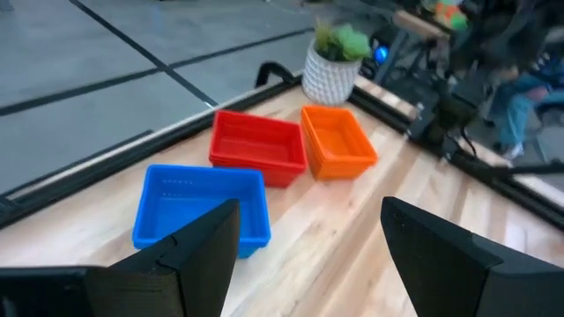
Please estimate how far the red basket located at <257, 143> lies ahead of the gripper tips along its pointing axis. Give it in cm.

42.6 cm

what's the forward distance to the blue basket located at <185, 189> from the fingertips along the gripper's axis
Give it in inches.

11.0 in

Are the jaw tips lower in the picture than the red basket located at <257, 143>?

Yes

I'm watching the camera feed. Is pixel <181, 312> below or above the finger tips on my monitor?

Below

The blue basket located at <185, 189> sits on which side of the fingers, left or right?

Left

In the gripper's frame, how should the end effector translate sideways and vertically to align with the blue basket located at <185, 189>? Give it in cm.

Left 15.6 cm, down 12.5 cm

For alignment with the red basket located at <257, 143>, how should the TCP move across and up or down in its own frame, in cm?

Left 6.3 cm, down 9.8 cm

